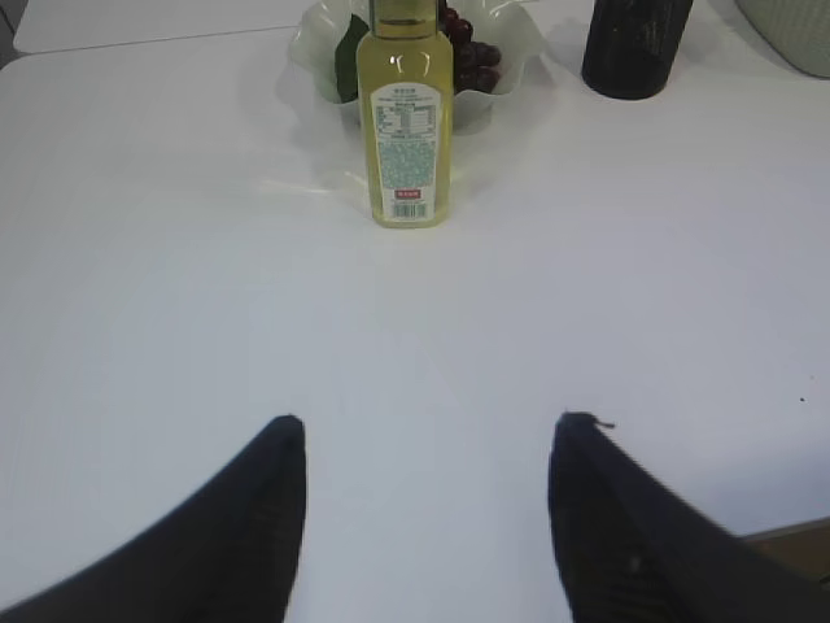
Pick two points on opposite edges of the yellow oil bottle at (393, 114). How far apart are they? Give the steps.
Actual size ~ 5.9 cm
Opposite edges: (361, 114), (451, 114)
Apparent size = 451 - 361 = 90 px
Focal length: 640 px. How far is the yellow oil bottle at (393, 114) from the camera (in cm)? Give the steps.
Depth = focal length * actual size / apparent size = 640 * 5.9 / 90 = 42.0 cm
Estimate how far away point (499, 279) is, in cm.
45.5
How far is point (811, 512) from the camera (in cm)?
35.1
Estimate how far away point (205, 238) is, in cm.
48.5
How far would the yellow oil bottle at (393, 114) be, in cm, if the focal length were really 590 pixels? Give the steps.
Depth = focal length * actual size / apparent size = 590 * 5.9 / 90 = 38.7 cm
